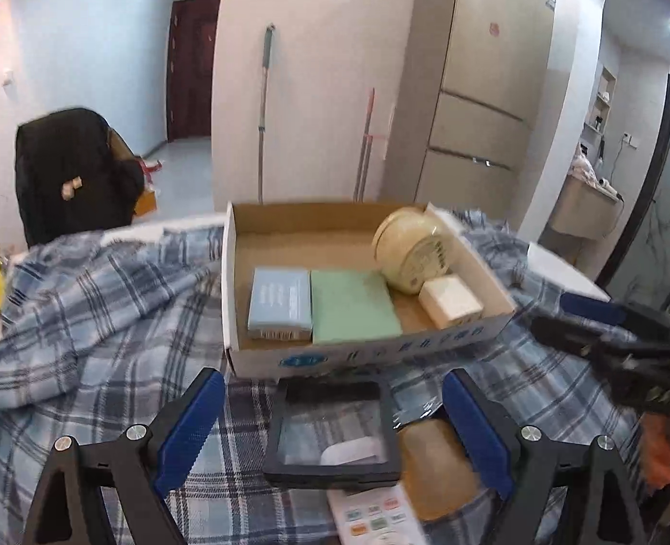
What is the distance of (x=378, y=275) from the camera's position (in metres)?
0.289

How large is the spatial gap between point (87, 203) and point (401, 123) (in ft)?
4.854

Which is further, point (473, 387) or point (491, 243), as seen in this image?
point (491, 243)

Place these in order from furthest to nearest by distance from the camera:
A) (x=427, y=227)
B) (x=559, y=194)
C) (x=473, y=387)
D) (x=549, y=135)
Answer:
(x=559, y=194) → (x=549, y=135) → (x=427, y=227) → (x=473, y=387)

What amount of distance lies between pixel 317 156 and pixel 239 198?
483 mm

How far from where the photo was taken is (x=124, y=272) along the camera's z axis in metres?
0.233

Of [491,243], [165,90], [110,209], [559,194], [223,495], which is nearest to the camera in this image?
[223,495]

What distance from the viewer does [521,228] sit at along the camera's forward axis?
4.852 feet

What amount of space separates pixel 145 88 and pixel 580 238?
15.374ft

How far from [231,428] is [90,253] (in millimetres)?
262

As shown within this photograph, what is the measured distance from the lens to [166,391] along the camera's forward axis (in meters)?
0.158

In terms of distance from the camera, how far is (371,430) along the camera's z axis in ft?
0.548

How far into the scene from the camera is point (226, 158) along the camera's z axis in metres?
1.395

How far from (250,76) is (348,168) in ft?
2.398

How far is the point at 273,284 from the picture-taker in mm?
235

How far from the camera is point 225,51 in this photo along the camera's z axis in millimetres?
1059

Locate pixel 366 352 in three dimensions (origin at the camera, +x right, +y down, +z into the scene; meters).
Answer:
(0.021, 0.053, 0.193)

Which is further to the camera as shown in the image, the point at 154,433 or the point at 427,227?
the point at 427,227

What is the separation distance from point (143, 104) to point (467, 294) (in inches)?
147.76

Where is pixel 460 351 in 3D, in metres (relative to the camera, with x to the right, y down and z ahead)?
(0.108, 0.067, 0.232)

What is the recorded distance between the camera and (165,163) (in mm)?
2678

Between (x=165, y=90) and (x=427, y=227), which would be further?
(x=165, y=90)

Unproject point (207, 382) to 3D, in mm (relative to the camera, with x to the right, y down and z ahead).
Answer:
(-46, 39, 94)
